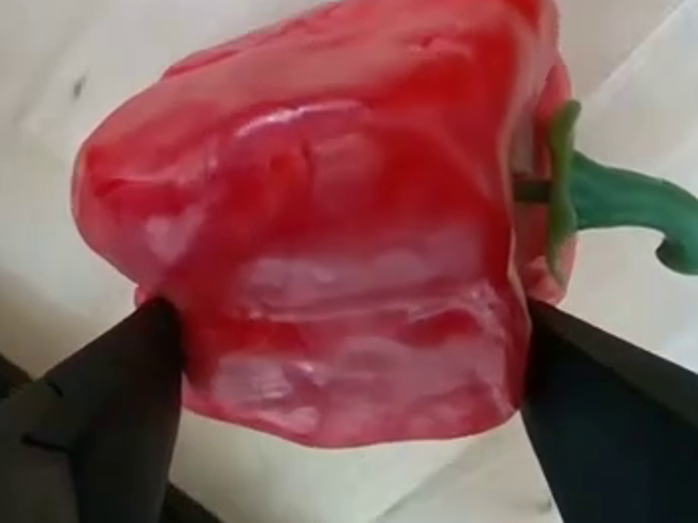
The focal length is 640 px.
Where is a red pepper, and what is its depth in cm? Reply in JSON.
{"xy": [336, 189], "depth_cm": 8.0}
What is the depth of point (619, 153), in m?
0.138
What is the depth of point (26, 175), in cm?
15.8
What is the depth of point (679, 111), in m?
0.133
